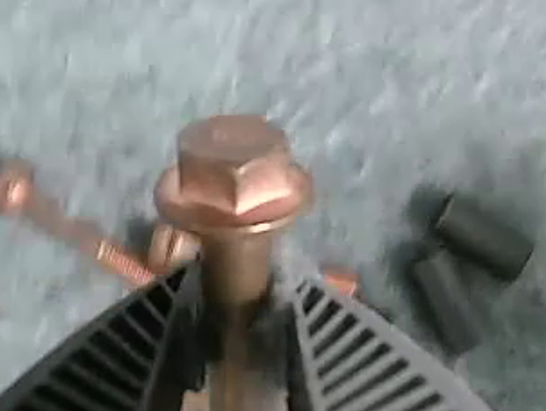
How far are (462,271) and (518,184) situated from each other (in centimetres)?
3.7

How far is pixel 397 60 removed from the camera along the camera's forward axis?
0.955 ft

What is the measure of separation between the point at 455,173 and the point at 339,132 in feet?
0.142

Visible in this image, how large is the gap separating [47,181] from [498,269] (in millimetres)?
161

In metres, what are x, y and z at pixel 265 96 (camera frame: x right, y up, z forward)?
(-0.003, 0.039, 0.291)

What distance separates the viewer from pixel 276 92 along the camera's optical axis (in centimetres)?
29.1

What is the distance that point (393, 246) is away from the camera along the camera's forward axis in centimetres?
28.7

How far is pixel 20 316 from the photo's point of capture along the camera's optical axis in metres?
0.288

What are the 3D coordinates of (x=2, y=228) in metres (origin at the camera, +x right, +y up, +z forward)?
(-0.096, -0.008, 0.290)

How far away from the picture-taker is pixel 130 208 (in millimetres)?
289

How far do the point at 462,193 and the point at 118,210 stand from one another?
122mm

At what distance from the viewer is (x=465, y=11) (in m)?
0.292

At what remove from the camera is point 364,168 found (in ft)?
0.948

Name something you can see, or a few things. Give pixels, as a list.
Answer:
- copper bolt (233,179)

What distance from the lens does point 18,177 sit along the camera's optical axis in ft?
0.949
